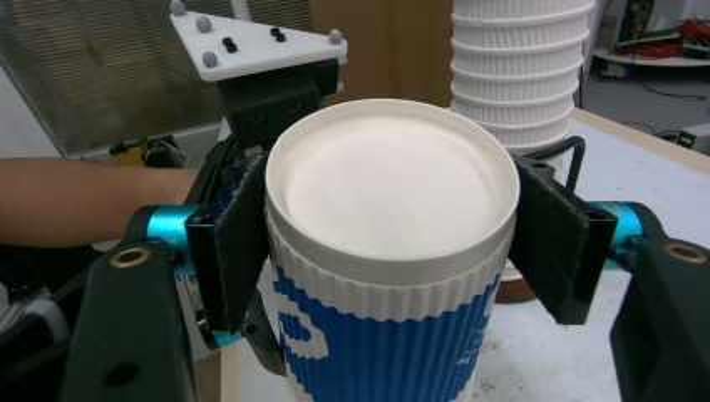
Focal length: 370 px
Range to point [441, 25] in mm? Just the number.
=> 1797
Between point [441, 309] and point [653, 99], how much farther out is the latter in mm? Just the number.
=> 2035
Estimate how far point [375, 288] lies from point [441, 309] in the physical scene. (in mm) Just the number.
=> 16
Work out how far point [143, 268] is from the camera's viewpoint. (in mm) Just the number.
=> 64
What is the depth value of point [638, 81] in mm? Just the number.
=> 2378
